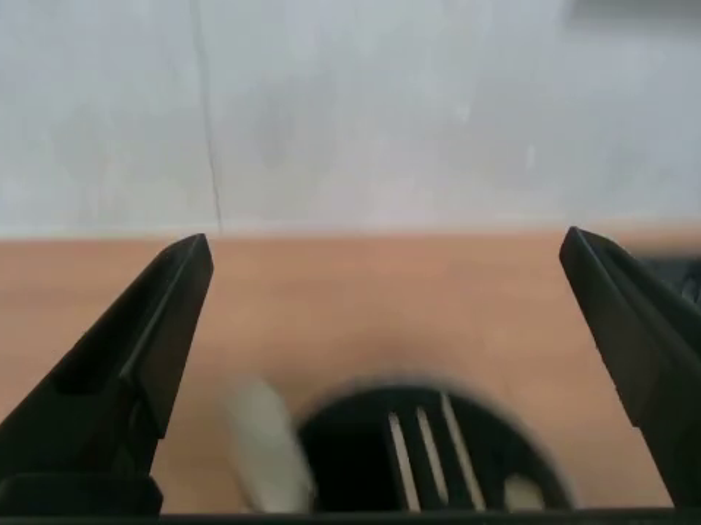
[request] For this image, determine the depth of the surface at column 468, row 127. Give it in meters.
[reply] I'd estimate 0.622 meters.
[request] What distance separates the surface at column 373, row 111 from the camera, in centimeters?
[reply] The camera is 58.7 centimeters from the surface at column 373, row 111.
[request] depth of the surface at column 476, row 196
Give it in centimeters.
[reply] 68.6 centimeters, roughly.
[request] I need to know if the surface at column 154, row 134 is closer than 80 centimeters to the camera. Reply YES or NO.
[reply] YES
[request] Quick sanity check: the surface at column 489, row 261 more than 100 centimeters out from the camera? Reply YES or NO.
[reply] NO
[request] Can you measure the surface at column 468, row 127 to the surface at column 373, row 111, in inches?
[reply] That's roughly 5.2 inches.
